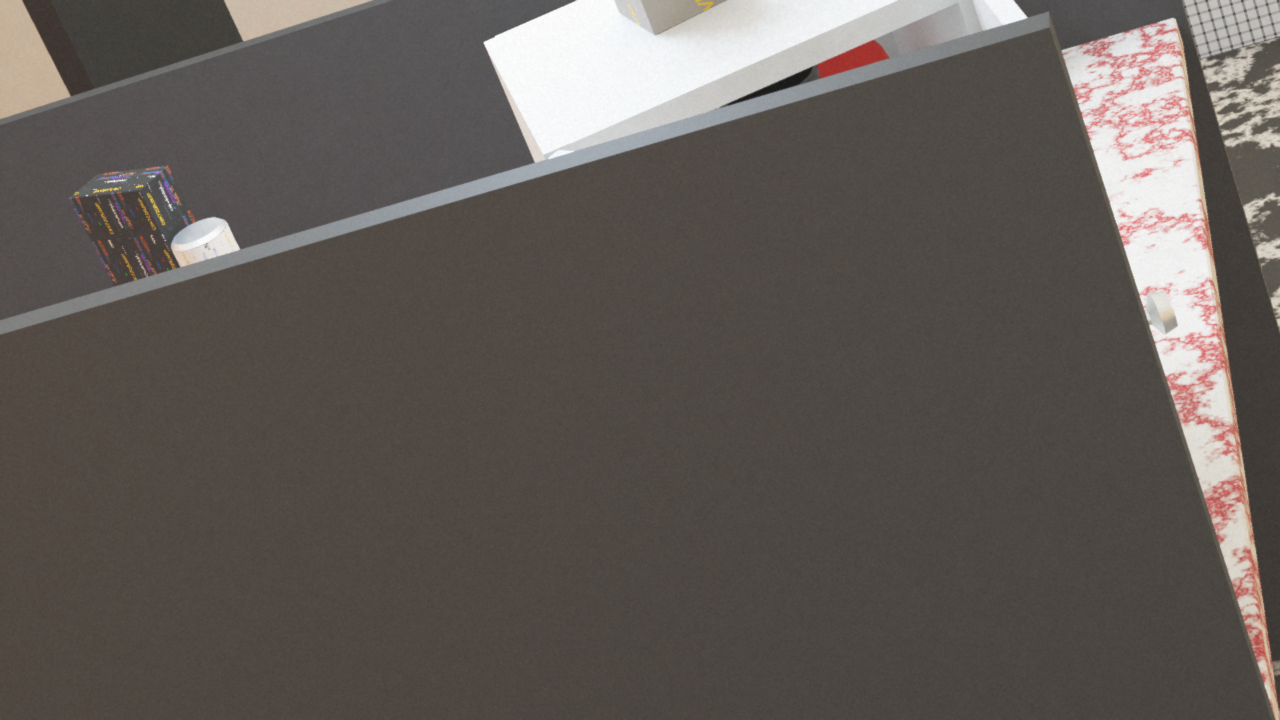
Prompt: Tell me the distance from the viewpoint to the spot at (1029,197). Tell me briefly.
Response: The spot at (1029,197) sits about 132 cm away.

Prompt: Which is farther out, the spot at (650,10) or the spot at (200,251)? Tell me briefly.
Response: I'd go with the spot at (200,251).

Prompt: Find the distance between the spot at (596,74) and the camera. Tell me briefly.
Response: Close to 171 cm.

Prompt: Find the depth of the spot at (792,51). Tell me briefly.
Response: I'd say 162 cm.

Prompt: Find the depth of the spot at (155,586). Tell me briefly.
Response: I'd say 151 cm.

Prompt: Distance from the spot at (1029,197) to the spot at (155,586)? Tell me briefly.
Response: Roughly 55 cm.

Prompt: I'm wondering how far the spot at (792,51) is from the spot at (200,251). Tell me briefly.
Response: About 82 cm, straight-line.

